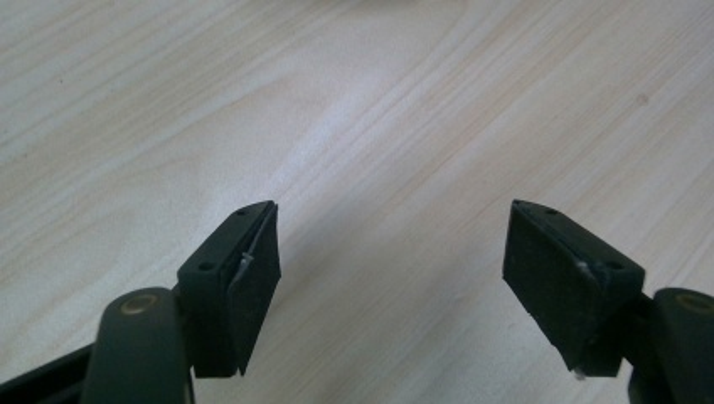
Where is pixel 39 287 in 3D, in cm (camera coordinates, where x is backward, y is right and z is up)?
(-12.2, -10.6, -2.9)

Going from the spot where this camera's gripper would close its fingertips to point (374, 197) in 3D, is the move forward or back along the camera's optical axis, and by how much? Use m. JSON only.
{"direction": "forward", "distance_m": 0.030}

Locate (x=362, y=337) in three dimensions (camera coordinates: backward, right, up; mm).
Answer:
(-135, 3, -51)

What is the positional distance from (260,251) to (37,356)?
9.6 cm

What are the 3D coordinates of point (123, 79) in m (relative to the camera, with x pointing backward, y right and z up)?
(-0.135, -0.086, 0.045)

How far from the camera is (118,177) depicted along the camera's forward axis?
13.0cm

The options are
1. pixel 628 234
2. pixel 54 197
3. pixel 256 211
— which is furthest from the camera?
pixel 628 234

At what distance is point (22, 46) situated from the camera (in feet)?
0.432

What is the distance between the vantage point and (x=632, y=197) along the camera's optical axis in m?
0.160

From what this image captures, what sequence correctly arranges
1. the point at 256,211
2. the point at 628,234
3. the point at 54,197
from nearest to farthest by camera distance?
the point at 256,211, the point at 54,197, the point at 628,234

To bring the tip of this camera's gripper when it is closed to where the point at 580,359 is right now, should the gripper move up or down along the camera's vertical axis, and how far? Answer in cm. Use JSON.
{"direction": "down", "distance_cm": 2.5}

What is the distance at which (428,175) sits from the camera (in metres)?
0.147

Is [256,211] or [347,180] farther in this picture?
[347,180]

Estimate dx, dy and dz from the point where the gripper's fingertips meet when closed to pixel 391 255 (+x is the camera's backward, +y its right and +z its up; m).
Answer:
(-0.028, 0.003, -0.014)

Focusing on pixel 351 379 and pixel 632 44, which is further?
pixel 632 44

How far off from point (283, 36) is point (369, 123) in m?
0.050

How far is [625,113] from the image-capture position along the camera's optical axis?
165 millimetres

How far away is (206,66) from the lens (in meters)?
0.140

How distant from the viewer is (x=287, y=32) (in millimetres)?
147

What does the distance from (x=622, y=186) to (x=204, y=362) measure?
17.6cm

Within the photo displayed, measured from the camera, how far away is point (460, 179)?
0.149 m

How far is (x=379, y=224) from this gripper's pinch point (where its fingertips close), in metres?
0.029

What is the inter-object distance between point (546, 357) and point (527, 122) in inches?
3.84

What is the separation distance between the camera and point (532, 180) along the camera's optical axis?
0.154 metres

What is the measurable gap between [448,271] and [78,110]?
0.151 m

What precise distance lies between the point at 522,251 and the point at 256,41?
124 millimetres

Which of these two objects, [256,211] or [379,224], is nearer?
[256,211]
